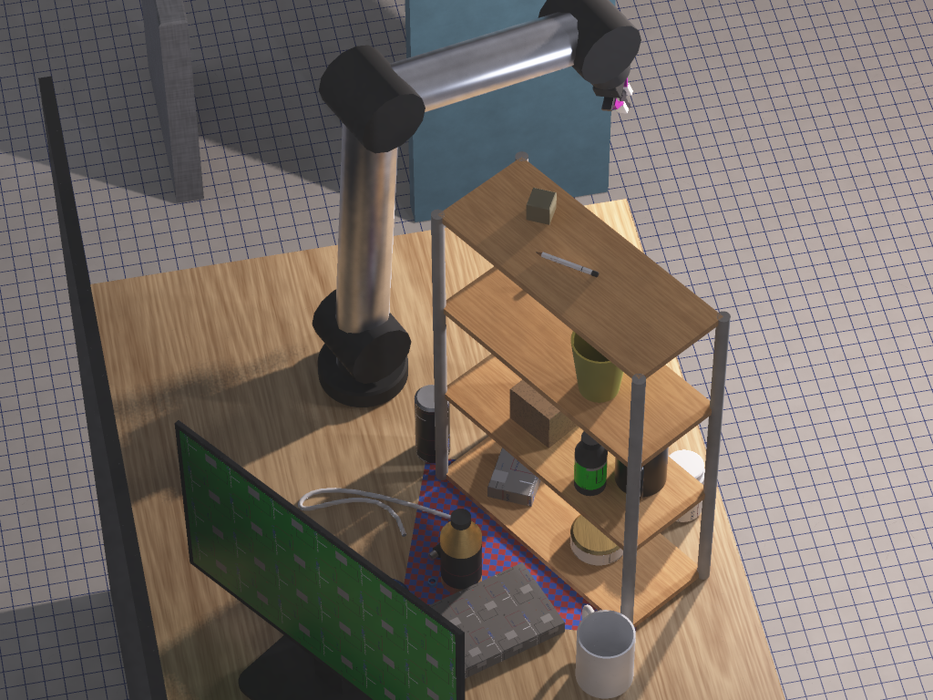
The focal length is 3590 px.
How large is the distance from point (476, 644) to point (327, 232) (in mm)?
1799

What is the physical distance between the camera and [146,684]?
4.798m

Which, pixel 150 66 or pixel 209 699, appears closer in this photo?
pixel 209 699

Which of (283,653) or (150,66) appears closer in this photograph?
(283,653)

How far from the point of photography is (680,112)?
23.193 feet

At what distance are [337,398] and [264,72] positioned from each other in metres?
1.746

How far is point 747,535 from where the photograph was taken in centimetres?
641.4

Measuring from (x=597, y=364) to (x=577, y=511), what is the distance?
1.651 feet

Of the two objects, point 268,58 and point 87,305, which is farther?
point 268,58

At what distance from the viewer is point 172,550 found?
5360mm

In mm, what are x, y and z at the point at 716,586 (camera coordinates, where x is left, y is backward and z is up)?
(-370, -5313, -350)

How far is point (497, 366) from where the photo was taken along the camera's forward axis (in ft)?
17.436

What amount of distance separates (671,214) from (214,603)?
188.6 centimetres

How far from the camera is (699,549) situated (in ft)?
17.301

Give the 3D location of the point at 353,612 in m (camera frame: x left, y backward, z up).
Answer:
(0.156, -4.959, -0.362)

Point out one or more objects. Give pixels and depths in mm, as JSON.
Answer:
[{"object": "box", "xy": [512, 481], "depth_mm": 5391}, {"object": "bottle", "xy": [589, 467], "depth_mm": 5109}]

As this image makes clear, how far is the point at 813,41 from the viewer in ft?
23.592

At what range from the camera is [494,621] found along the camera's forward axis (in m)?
5.248
